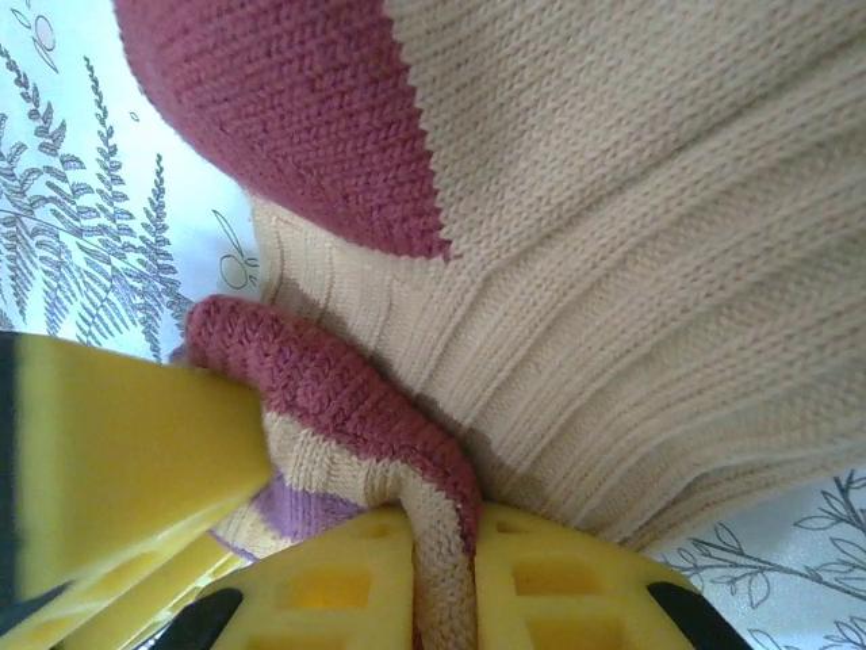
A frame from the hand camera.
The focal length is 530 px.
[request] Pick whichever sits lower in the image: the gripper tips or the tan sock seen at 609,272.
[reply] the gripper tips
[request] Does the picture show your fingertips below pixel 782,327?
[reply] yep
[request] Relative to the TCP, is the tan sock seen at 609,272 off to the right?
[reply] yep
